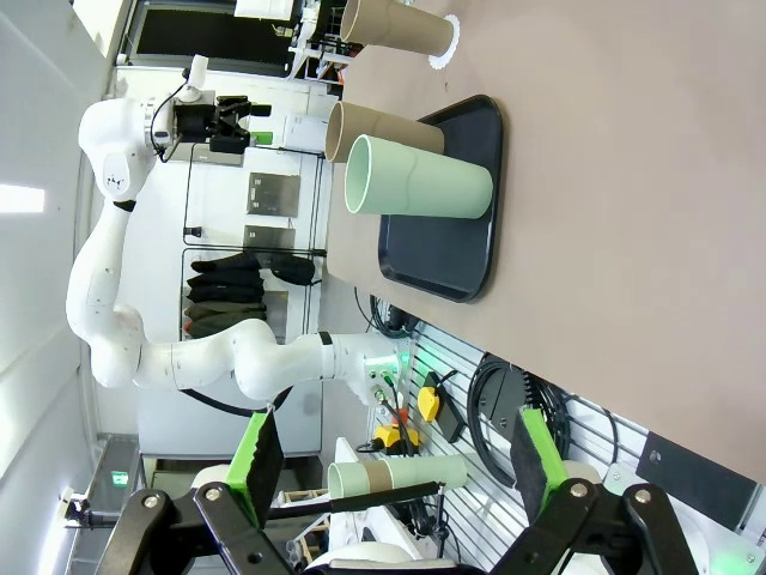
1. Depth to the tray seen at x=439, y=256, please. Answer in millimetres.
610 millimetres
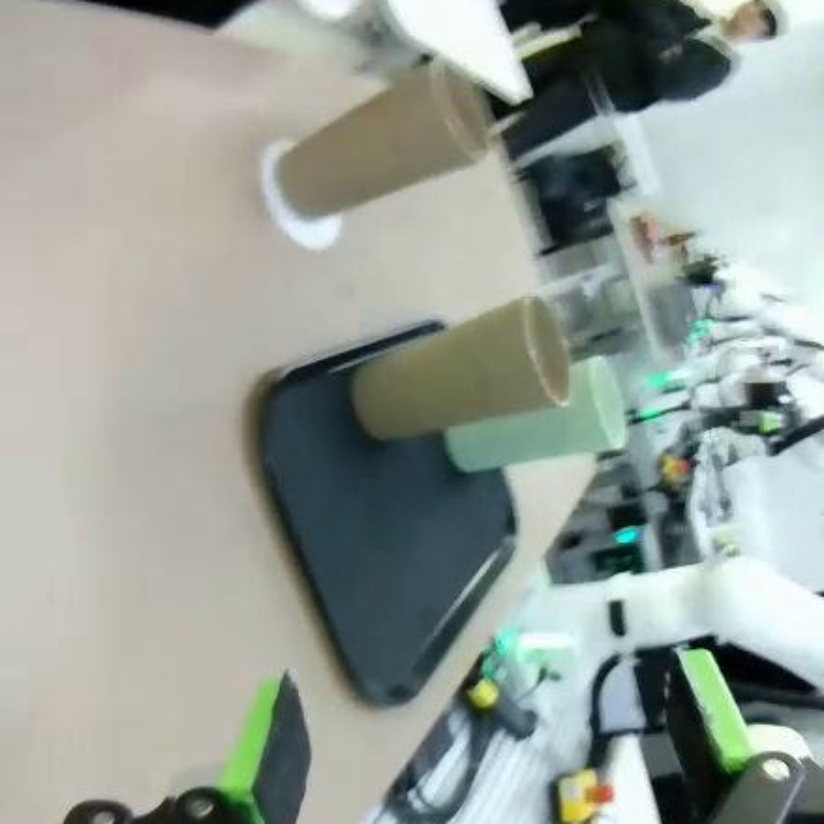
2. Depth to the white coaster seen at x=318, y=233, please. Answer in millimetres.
544 millimetres
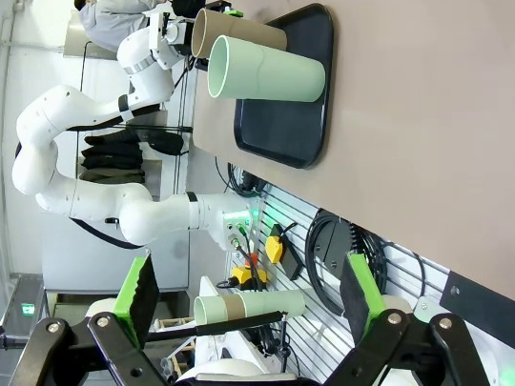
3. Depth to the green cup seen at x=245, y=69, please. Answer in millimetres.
433 millimetres
